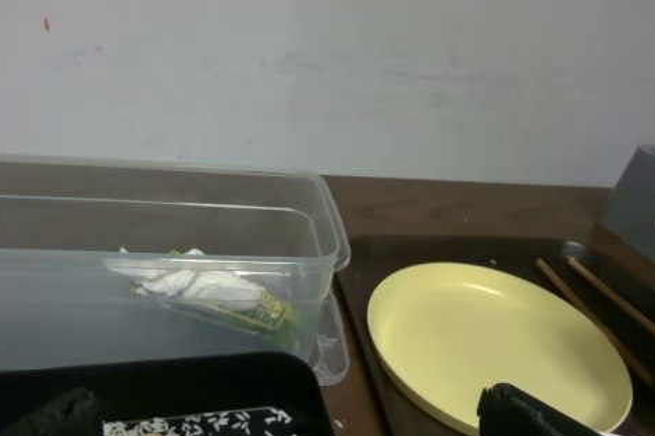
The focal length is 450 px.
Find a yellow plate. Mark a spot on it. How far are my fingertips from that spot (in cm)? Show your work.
Where the fingertips would meet: pixel (284, 410), depth: about 9.5 cm
Yellow plate: pixel (474, 331), depth: about 36.0 cm
Forward = object depth - fingertip depth = 36.0 - 9.5 = 26.5 cm
Right of the fingertips: about 14.9 cm
Down from the fingertips: about 3.1 cm
Total distance = sqrt(forward^2 + right^2 + down^2) = sqrt(26.5^2 + 14.9^2 + 3.1^2) = 30.6 cm
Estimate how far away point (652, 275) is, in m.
0.47
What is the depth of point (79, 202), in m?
0.35
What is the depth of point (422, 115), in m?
0.58
